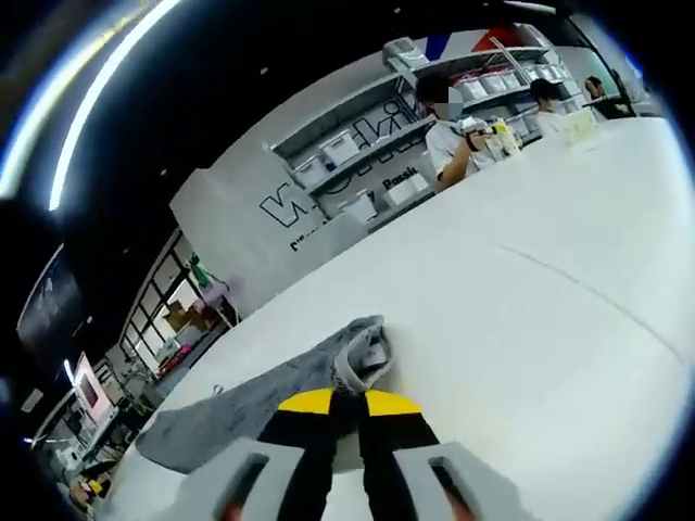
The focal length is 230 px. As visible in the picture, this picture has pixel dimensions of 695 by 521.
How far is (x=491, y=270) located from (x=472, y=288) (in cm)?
3.1

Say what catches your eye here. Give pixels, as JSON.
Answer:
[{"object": "towel", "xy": [272, 391]}]

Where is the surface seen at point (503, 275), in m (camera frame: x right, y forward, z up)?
(0.154, 0.191, 0.005)

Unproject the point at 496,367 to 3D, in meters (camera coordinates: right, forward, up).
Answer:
(0.098, 0.120, -0.058)

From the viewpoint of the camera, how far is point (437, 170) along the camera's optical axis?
1.051 metres

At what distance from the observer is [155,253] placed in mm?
3185

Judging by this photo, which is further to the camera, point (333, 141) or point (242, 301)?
point (242, 301)

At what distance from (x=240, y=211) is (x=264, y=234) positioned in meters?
0.449

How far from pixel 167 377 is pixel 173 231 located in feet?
8.370

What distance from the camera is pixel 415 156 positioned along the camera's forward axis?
2.312 meters

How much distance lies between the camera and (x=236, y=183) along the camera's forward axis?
7.966ft

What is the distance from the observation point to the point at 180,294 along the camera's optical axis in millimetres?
3563

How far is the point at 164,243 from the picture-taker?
3160mm

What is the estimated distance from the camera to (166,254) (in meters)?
3.271

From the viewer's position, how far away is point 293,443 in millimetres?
62

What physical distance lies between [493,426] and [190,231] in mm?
3357

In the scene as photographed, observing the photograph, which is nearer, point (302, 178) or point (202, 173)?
point (302, 178)

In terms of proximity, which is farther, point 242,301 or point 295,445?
point 242,301
